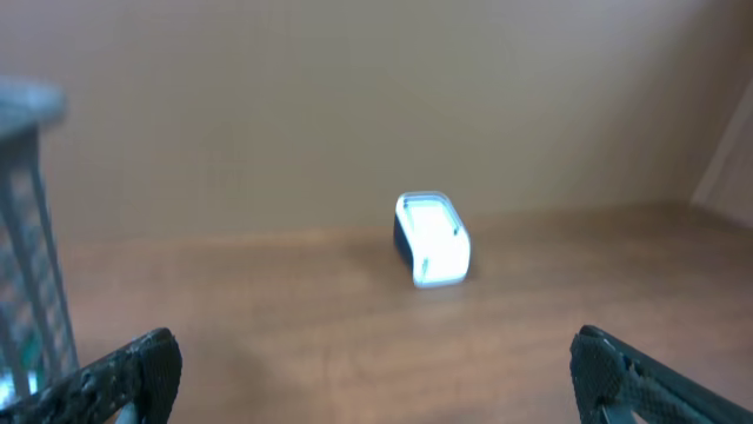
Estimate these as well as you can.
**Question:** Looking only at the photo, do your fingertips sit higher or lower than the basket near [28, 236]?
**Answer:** lower

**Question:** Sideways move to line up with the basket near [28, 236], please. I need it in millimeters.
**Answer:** left by 227

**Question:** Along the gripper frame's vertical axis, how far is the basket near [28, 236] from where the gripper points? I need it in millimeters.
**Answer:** down by 49

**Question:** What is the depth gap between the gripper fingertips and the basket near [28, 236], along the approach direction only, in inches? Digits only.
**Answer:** 5.6

